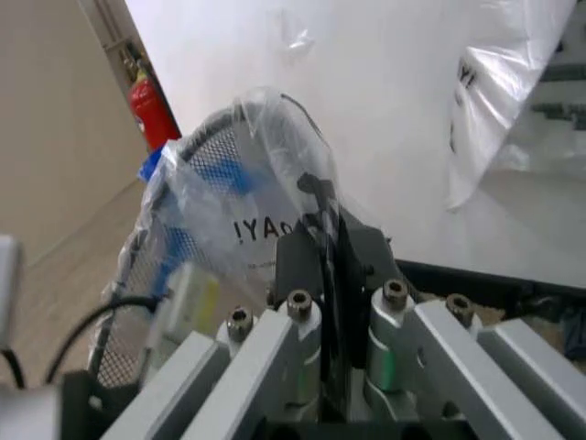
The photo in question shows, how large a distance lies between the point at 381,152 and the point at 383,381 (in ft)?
1.428

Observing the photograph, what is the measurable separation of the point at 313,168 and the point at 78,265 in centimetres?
182.4

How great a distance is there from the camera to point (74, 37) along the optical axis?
1.957 meters

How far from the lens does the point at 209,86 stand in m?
0.666

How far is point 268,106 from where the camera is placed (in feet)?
0.477

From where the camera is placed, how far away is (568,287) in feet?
1.344

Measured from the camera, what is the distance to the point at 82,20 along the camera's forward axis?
1992mm

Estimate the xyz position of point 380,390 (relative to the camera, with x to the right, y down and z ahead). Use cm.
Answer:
(2.8, 3.8, 9.0)

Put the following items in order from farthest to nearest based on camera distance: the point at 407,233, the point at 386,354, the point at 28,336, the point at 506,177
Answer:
the point at 28,336
the point at 407,233
the point at 506,177
the point at 386,354

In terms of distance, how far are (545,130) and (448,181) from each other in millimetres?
121

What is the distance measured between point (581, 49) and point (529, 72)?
73mm

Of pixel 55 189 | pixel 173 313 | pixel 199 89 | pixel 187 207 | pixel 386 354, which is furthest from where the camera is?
pixel 55 189

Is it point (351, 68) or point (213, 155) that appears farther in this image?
point (351, 68)

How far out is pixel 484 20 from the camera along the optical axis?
302mm

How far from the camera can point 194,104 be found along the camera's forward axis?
0.729 m

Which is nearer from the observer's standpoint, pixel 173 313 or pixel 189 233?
pixel 173 313

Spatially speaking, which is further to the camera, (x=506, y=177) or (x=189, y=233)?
(x=506, y=177)

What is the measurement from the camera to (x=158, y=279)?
0.777ft

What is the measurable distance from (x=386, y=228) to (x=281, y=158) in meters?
0.453

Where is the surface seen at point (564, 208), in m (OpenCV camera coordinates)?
(0.348, -0.014, 0.371)

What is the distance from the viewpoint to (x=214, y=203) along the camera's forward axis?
205 millimetres

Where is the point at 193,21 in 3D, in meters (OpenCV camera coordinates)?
(-0.192, -0.307, 0.604)

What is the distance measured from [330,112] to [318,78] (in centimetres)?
4.7
